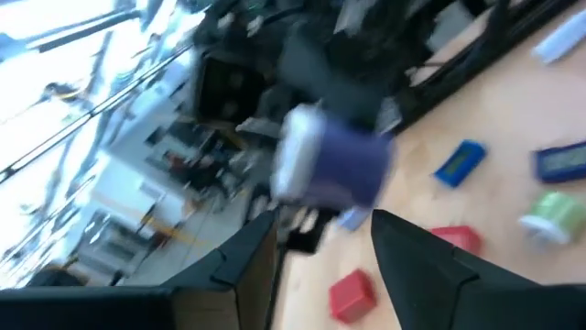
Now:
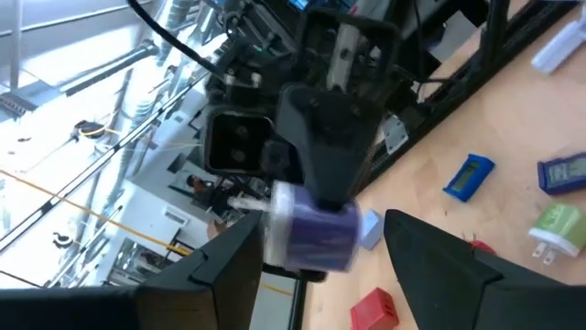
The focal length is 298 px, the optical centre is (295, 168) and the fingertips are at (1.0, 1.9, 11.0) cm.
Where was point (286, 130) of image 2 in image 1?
[293, 69]
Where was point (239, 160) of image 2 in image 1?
[231, 113]
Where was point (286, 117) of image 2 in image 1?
[294, 54]
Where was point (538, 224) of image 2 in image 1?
[530, 211]
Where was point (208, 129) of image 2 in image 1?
[198, 77]
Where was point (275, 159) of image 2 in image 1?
[273, 109]
